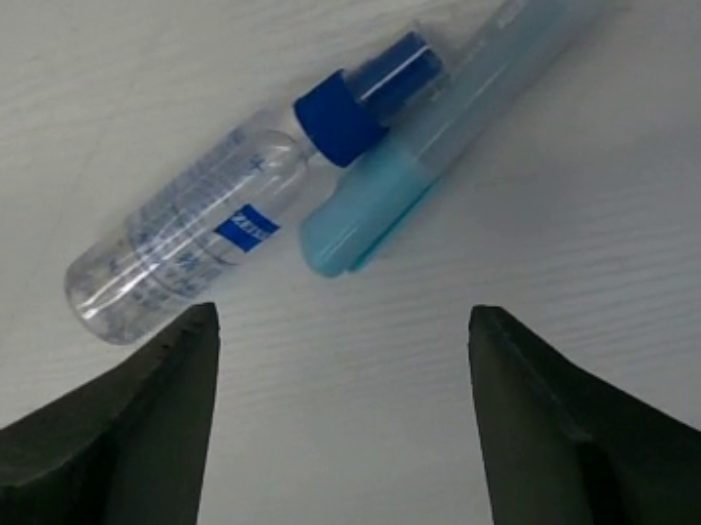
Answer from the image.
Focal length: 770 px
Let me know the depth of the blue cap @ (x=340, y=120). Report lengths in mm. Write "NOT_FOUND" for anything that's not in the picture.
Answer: The blue cap @ (x=340, y=120) sits about 200 mm away.
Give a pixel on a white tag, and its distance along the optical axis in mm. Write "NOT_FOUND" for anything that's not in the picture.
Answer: NOT_FOUND
